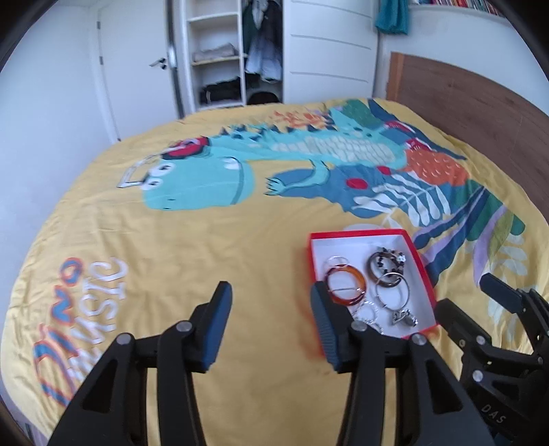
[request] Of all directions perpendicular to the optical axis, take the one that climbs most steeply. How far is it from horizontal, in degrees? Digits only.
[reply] 44
